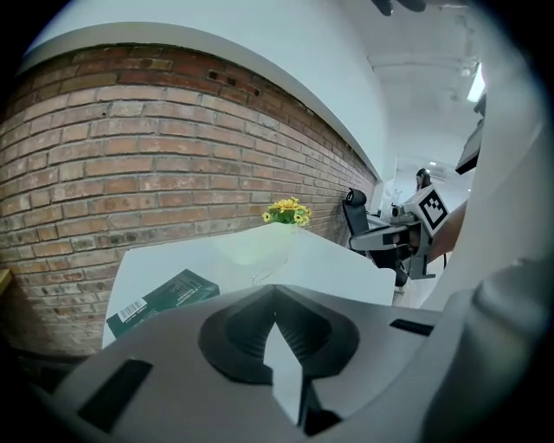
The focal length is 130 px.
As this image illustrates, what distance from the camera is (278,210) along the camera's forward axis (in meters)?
0.529

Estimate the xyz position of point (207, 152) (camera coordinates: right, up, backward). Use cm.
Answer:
(-24.1, 24.4, -39.7)

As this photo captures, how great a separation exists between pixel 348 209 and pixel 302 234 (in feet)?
2.350

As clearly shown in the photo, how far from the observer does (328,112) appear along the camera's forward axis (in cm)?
56.8

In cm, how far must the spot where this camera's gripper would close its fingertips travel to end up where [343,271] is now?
37.1

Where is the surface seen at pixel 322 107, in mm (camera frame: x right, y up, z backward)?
(243, 600, -534)

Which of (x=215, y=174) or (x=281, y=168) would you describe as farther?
(x=281, y=168)

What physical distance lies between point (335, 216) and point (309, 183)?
0.633 m

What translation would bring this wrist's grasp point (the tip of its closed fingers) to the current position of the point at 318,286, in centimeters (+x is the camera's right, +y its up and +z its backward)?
(10.6, -12.0, -20.8)

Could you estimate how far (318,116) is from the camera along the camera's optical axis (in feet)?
2.258

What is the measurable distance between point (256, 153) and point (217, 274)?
48.7 cm

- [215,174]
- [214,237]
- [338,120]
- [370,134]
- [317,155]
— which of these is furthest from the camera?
[370,134]

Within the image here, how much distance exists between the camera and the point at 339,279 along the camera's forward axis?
350 millimetres

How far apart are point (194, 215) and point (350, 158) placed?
1.414m

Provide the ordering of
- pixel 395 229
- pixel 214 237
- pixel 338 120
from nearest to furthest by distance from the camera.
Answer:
pixel 395 229
pixel 214 237
pixel 338 120

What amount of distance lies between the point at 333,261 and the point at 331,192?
77.9 cm

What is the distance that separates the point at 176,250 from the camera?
0.368m

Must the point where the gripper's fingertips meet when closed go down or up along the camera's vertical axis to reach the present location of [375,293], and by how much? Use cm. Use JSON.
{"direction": "down", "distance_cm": 15.2}

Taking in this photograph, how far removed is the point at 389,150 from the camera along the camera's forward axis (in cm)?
203.6

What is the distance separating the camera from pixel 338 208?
1.270 meters

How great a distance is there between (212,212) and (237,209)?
109mm

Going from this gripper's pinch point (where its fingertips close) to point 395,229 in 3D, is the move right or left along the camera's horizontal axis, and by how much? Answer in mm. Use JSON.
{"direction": "right", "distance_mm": 189}

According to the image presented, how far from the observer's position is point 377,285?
0.323 meters

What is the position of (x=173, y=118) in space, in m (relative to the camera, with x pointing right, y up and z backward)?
(-0.324, 0.327, -0.284)

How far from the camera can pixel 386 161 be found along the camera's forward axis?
2.007 m

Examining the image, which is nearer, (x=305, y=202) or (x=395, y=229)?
(x=395, y=229)

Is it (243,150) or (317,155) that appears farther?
(317,155)
